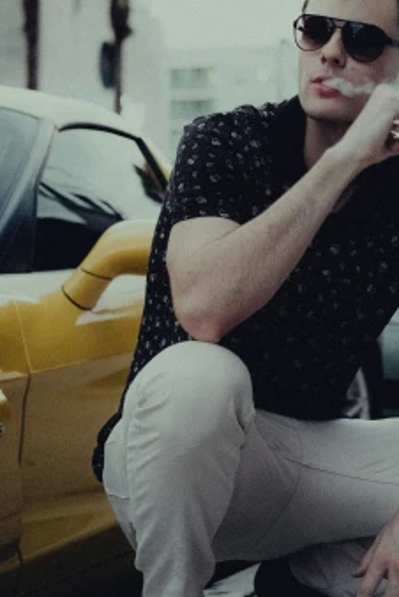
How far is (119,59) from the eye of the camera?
55.7 m

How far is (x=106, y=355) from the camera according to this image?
14.7ft

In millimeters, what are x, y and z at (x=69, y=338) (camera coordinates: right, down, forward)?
(-289, 88, 4324)

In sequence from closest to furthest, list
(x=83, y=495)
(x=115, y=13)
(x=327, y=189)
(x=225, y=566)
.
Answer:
(x=327, y=189) < (x=83, y=495) < (x=225, y=566) < (x=115, y=13)

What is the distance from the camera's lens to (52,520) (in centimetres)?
425

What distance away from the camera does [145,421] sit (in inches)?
132

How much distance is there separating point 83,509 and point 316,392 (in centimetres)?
96

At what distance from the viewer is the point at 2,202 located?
14.6ft

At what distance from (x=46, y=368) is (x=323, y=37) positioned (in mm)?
1079

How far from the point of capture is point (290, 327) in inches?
139

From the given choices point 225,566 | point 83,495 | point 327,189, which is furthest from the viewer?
point 225,566

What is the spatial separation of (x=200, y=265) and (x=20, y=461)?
2.96ft

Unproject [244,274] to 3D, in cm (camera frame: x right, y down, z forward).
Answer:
(8, -4, 327)

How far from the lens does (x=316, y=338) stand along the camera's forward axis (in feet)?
11.7

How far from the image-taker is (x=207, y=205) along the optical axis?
3439 mm

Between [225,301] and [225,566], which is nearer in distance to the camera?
[225,301]

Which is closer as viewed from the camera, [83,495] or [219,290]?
[219,290]

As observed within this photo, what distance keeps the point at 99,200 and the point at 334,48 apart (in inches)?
62.5

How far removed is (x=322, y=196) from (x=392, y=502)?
2.18ft

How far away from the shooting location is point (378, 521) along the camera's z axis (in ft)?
11.9

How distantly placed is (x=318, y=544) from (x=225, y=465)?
46 cm

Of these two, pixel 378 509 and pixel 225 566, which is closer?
pixel 378 509

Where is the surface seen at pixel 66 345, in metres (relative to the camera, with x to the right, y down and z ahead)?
(-0.30, 0.10, 4.30)
